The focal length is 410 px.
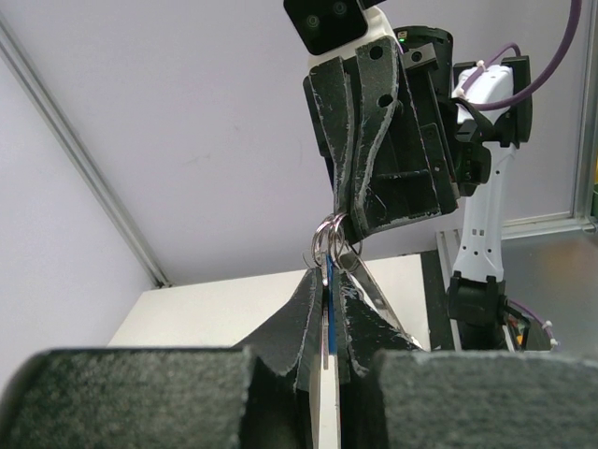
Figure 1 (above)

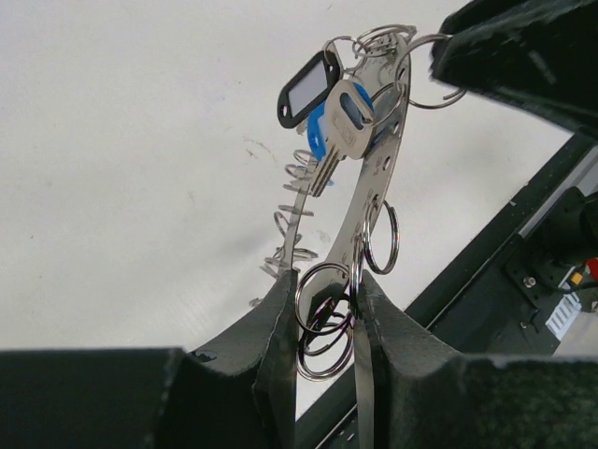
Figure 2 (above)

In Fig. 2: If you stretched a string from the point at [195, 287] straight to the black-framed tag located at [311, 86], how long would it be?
A string stretched from the point at [195, 287] to the black-framed tag located at [311, 86] would measure 266 mm.
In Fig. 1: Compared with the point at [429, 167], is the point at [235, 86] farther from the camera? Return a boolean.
true
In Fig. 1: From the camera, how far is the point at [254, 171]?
The distance between the lens and the point at [254, 171] is 872 mm.
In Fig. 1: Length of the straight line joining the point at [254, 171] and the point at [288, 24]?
Between the point at [254, 171] and the point at [288, 24], the distance is 298 mm.
